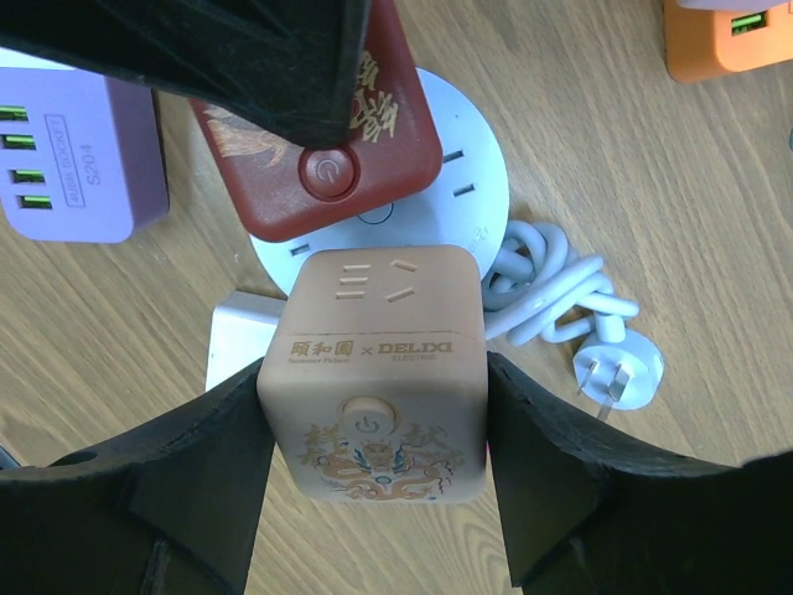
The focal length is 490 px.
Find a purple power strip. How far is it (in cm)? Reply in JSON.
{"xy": [81, 155], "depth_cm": 17.4}
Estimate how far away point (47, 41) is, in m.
0.071
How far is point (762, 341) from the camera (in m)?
0.236
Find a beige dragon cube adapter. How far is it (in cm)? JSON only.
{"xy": [373, 377], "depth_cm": 11.2}
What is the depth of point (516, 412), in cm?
10.3
